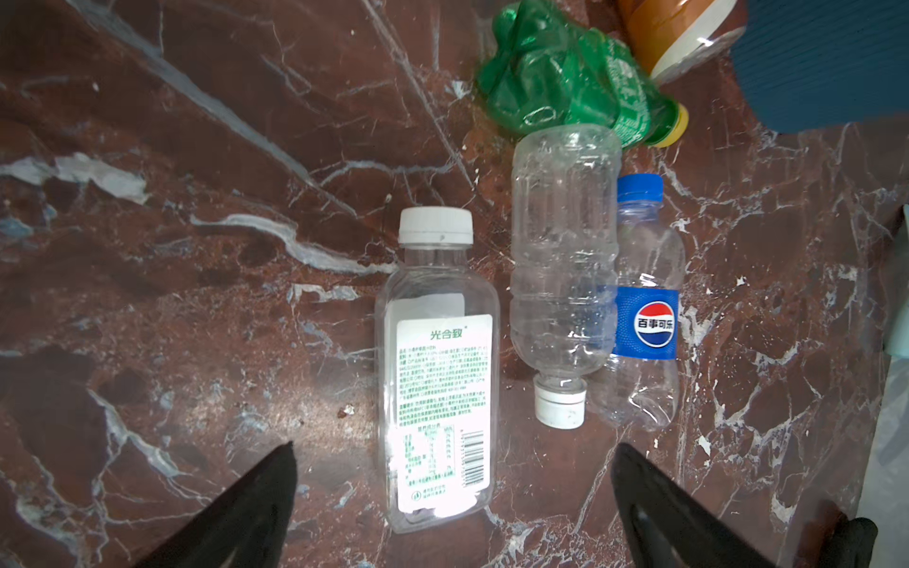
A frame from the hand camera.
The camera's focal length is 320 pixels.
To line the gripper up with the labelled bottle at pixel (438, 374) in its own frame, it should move 0.2 in left and 1.0 in down.
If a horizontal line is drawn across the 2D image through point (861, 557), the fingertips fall above it.
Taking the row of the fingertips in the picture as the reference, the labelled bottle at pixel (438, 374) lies above it.
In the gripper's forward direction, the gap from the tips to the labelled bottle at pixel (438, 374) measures 2.6 in.
